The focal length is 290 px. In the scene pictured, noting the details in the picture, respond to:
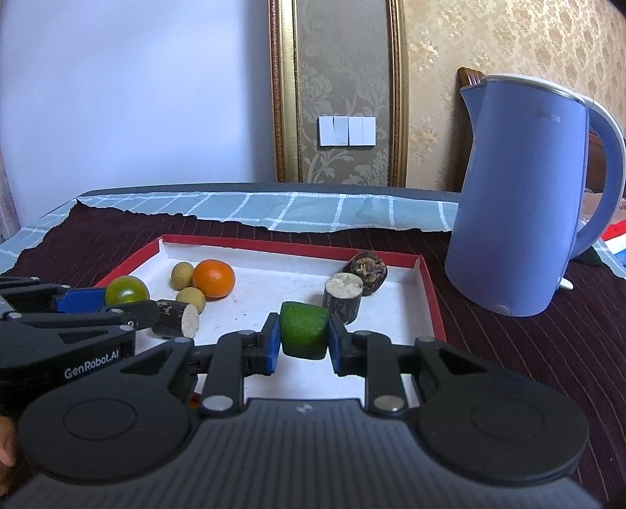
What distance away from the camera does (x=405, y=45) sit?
2.264 feet

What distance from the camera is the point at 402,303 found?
27.2 cm

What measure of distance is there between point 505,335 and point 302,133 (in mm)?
752

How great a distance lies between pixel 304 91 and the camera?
75.4cm

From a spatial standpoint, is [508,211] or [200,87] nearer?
[508,211]

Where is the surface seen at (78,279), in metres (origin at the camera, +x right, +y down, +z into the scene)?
(-0.318, 0.042, 0.319)

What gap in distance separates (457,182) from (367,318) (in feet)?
3.04

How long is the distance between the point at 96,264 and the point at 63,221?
0.32 meters

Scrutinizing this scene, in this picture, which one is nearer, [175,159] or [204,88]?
[204,88]

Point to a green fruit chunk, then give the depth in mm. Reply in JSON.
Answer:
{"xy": [304, 331], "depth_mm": 130}

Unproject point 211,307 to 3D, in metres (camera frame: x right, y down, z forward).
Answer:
(-0.092, 0.058, 0.274)

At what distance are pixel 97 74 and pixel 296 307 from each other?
114.1 cm

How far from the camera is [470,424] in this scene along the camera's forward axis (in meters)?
0.04

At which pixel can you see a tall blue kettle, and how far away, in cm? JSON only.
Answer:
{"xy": [520, 204], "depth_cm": 20.8}

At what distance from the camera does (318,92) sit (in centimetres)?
75.9

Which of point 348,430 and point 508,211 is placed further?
point 508,211

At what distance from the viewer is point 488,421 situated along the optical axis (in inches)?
1.73

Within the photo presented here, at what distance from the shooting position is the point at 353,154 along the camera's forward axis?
2.800 ft

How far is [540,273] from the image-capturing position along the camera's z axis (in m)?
0.22
